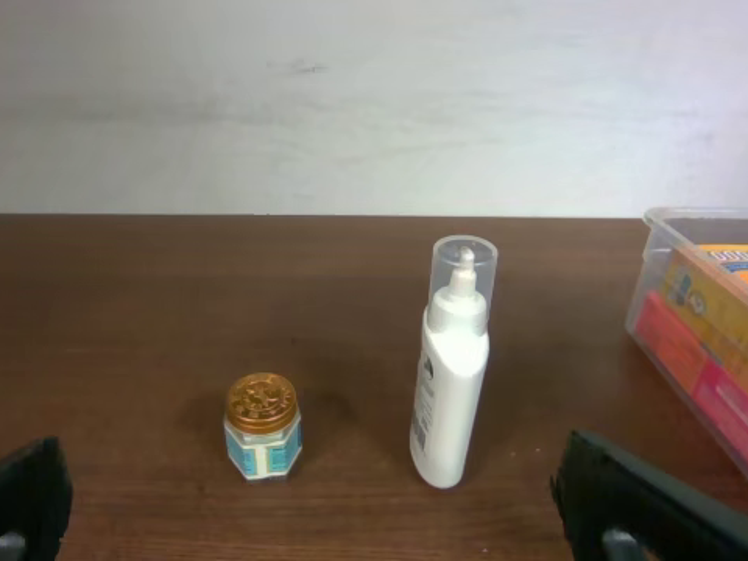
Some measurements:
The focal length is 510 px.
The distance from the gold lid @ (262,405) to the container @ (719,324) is 0.288 m.
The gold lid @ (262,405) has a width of 0.038 m.
